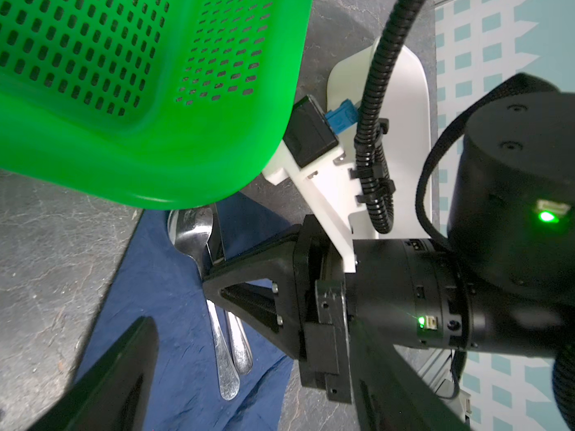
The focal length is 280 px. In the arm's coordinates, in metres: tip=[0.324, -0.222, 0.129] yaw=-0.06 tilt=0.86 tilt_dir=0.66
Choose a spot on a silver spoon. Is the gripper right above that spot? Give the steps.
Silver spoon: at (190, 224)
Where the gripper would land: (131, 268)
Error right in the picture ≈ 0.042 m
Error up in the picture ≈ 0.024 m
Picture right, in the arm's axes = (cos(yaw), sin(yaw)) = (cos(-0.06), sin(-0.06)) = (0.998, -0.060)
Picture up, in the arm's axes = (-sin(yaw), cos(yaw)) = (0.060, 0.998)
Move = error right × picture right + error up × picture up = 0.042 × (0.998, -0.060) + 0.024 × (0.060, 0.998) = (0.043, 0.021) m
New position = tip + move = (0.324, -0.222) + (0.043, 0.021) = (0.367, -0.201) m
Distance to move = √(0.043² + 0.021²) = 0.048 m
Lined up (within 0.02 m)? 0.048 ≥ 0.02, so no
